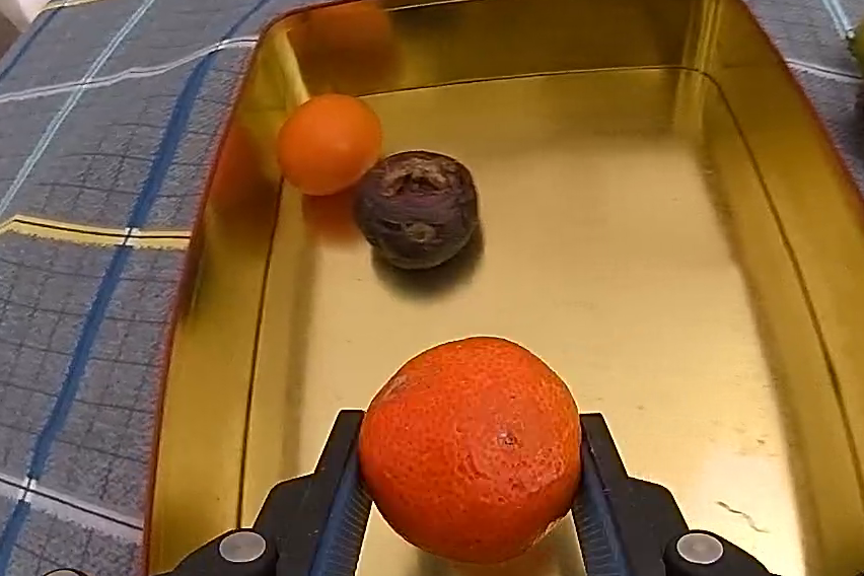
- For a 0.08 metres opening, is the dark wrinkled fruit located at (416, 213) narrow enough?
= yes
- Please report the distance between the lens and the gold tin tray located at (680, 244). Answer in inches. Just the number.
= 7.7
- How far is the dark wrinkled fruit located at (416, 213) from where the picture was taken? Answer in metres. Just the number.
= 0.185
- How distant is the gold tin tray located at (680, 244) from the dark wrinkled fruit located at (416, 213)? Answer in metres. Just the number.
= 0.086
